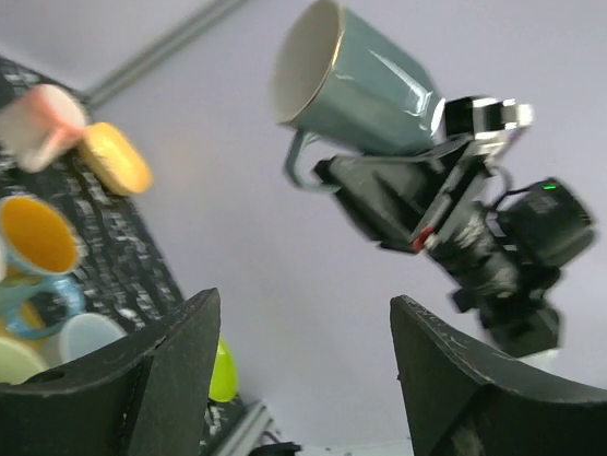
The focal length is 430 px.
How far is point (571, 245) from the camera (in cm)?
34.1
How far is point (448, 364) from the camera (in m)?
0.09
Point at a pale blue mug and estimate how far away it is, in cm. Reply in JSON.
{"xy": [38, 238], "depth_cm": 42.6}
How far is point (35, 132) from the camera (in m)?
0.57
